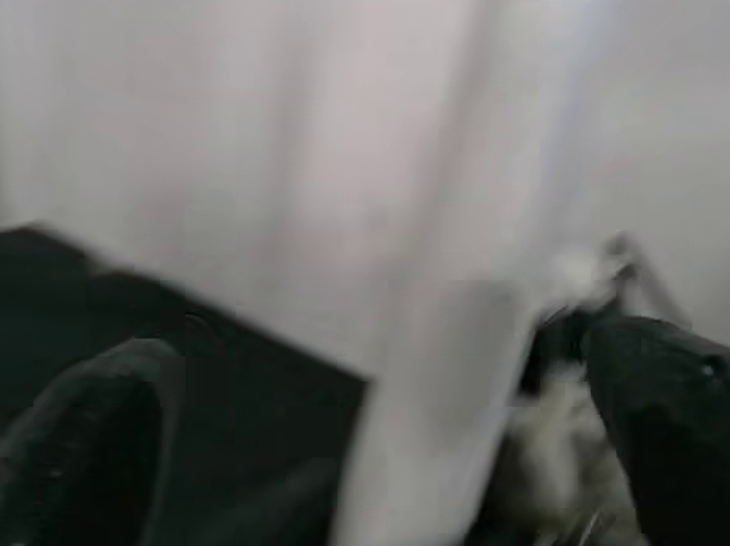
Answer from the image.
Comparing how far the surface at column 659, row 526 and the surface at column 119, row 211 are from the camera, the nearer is the surface at column 659, row 526.
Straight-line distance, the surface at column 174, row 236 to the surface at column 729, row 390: 687 mm.
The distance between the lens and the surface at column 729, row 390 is 72 mm.
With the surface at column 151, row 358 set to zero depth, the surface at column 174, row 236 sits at 623 mm.
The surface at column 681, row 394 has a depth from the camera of 76 mm.
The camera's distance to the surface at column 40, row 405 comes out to 75 mm.
